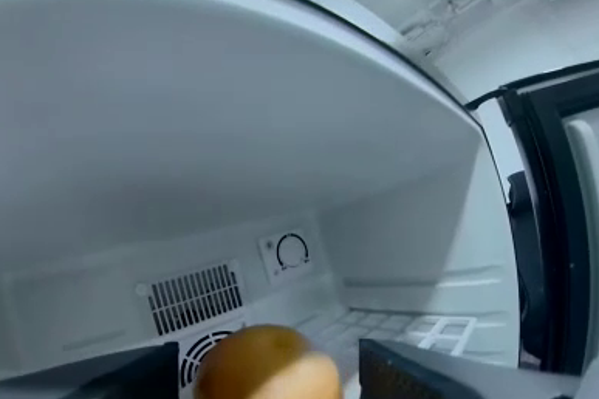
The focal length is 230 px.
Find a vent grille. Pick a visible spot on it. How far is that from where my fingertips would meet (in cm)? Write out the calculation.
Where the fingertips would meet: pixel (287, 333), depth ≈ 11.0 cm
Vent grille: pixel (197, 297), depth ≈ 21.8 cm
Ahead = object depth − fingertip depth = 21.8 − 11.0 = 10.8 cm
Right of the fingertips ≈ -8.1 cm
Down from the fingertips ≈ 1.7 cm
Distance = √(ahead² + right² + down²) = √(10.8² + (-8.1)² + 1.7²) = 13.6 cm
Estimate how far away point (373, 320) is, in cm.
24.0
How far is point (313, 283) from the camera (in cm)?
28.9
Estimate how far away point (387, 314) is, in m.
0.242
